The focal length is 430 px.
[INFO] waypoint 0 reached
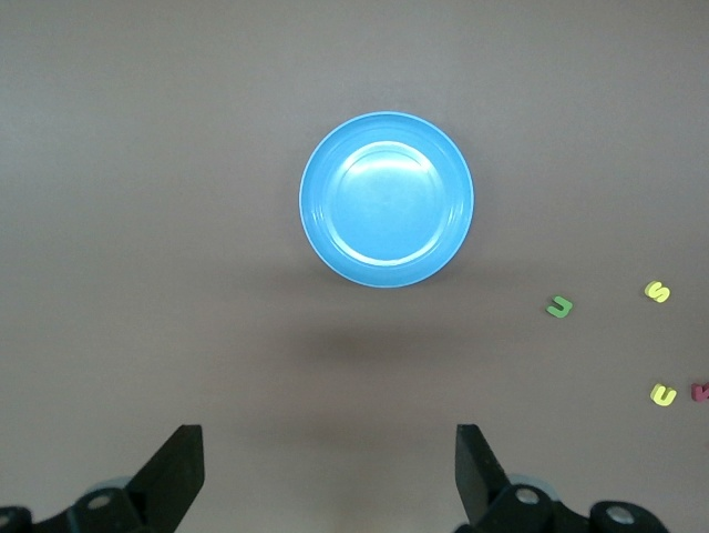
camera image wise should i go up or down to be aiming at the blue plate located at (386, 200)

up

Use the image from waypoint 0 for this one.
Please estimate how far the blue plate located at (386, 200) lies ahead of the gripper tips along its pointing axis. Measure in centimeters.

approx. 35.1 centimeters

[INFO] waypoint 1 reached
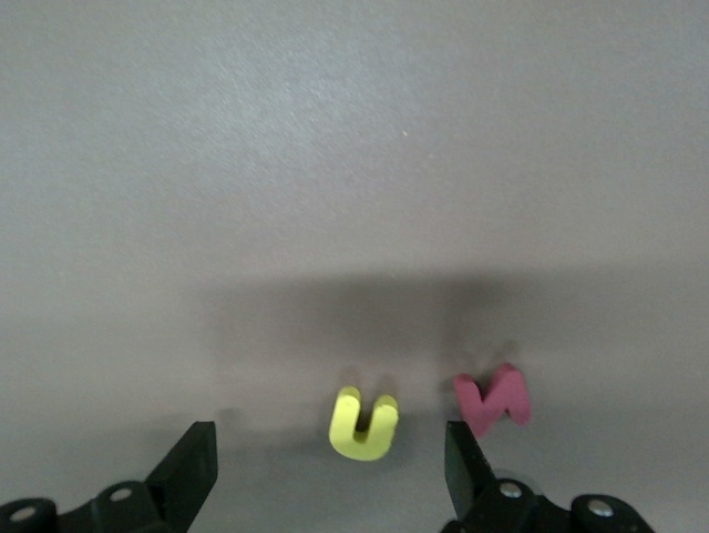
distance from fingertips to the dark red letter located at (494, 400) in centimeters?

approx. 6.3 centimeters

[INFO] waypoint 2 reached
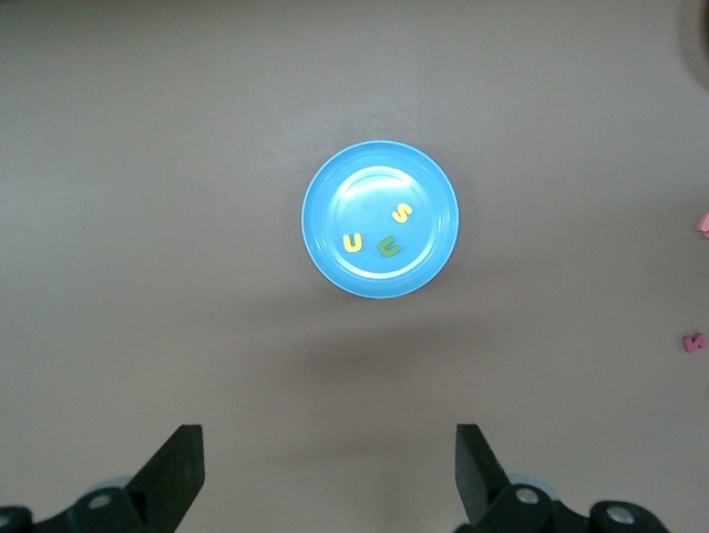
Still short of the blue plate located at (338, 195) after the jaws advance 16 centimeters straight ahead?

yes

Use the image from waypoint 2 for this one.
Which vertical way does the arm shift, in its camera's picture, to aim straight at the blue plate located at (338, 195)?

up

